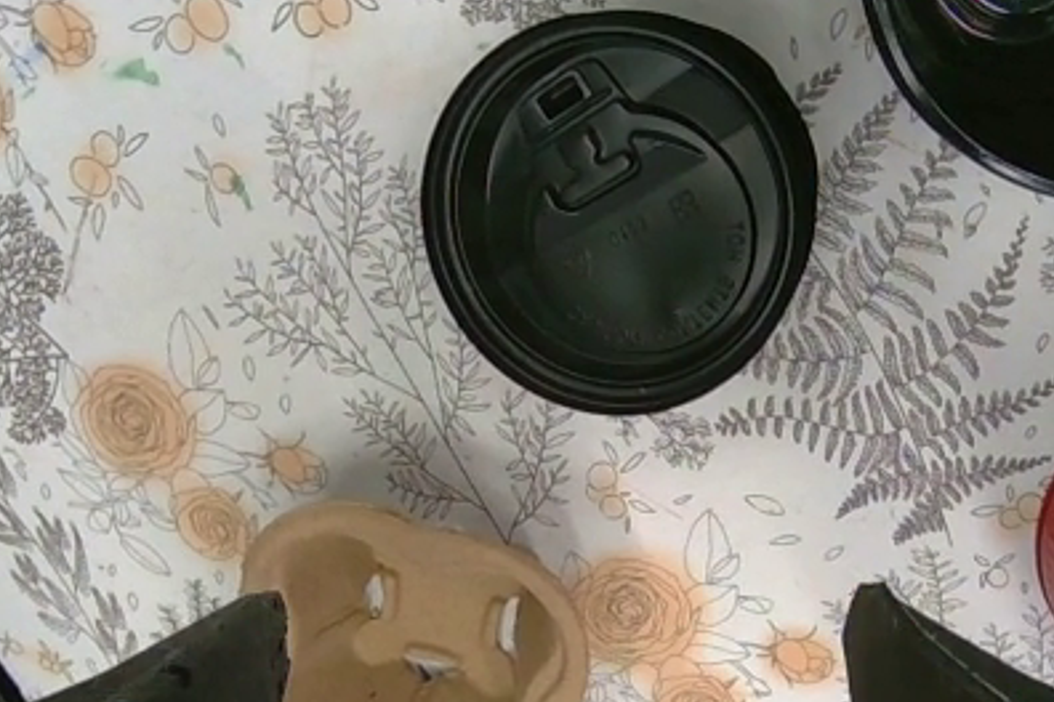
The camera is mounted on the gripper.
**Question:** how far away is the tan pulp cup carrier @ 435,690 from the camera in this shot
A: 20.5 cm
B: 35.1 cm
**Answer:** B: 35.1 cm

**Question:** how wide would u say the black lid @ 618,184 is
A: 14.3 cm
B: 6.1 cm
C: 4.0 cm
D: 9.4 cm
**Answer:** D: 9.4 cm

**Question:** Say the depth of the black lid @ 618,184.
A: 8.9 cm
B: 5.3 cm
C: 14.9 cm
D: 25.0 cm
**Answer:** D: 25.0 cm

